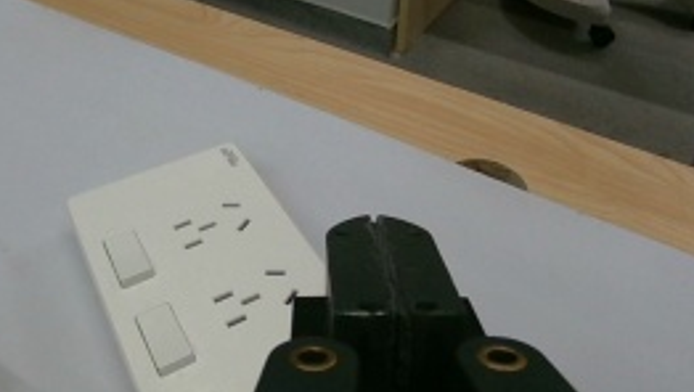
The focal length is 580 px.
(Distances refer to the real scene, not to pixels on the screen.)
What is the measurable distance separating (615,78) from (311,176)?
1427 mm

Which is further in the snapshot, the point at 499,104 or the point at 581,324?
the point at 499,104

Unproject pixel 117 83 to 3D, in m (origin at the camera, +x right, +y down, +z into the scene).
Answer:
(-0.145, -0.071, 0.362)

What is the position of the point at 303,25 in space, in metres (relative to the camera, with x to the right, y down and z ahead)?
(-0.120, -0.462, 1.585)

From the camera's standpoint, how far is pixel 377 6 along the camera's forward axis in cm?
147.7

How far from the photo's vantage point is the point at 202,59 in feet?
1.394

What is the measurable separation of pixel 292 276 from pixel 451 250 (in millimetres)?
85

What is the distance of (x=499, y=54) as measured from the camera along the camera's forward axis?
1.571 m

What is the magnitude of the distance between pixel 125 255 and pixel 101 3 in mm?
330

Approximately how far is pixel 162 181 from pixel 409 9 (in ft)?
4.306

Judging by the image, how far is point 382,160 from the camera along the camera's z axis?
31.8 cm

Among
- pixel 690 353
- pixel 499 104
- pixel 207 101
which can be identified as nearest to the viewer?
pixel 690 353

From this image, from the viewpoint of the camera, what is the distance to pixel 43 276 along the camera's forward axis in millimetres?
254

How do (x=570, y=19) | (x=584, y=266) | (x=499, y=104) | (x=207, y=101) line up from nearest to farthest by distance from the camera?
(x=584, y=266) → (x=207, y=101) → (x=499, y=104) → (x=570, y=19)

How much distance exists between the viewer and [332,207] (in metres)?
0.291

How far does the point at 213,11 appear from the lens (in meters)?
0.473

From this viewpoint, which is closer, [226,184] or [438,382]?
[438,382]

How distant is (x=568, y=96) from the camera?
4.736 ft

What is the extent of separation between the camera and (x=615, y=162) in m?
0.358

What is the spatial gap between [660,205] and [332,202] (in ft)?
0.620

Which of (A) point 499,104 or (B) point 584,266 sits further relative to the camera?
(A) point 499,104

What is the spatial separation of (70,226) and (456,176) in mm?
199

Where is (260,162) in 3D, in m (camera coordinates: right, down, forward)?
(-0.047, -0.018, 0.313)
